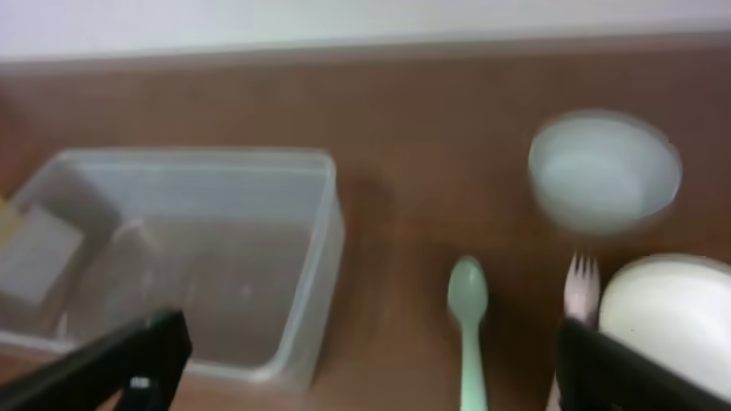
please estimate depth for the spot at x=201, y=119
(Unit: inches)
about 21.8 inches
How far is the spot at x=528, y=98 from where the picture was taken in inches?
about 18.4 inches
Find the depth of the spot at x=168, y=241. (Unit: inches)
about 16.7 inches
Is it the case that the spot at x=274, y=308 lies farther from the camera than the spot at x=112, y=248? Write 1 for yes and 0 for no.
0
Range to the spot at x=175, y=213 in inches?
about 17.1 inches
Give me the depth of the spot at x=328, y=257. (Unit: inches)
about 13.5 inches
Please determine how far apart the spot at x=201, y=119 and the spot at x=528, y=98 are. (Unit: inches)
about 17.6 inches
